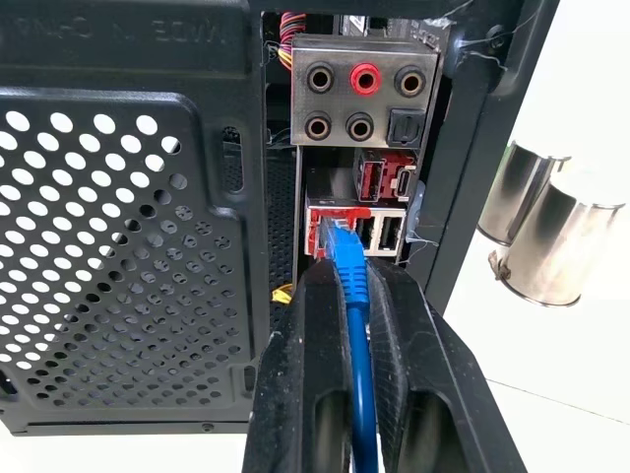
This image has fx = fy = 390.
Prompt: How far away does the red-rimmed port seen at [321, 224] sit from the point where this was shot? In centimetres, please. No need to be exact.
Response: Depth: 13 centimetres.

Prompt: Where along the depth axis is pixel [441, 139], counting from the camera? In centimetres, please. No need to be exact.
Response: About 11 centimetres from the camera.

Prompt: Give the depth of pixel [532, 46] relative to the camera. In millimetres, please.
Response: About 95 millimetres from the camera.

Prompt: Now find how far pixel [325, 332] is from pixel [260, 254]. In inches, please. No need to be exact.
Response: Straight line: 3 inches.

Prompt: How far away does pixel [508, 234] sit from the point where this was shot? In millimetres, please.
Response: 352 millimetres, roughly.

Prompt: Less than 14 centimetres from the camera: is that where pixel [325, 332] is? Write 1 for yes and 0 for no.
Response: 1

